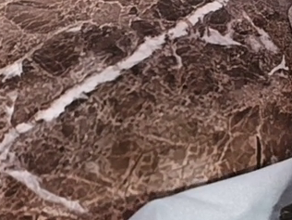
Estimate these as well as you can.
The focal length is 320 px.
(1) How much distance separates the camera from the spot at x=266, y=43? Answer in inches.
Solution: about 6.2 in
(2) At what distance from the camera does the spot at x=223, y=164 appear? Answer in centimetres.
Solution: about 13.2 cm
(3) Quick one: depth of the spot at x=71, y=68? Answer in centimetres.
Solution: about 12.9 cm
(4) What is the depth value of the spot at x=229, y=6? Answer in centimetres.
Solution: about 16.0 cm
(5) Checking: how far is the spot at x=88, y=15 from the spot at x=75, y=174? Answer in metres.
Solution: about 0.071 m
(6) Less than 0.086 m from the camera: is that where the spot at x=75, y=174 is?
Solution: nope
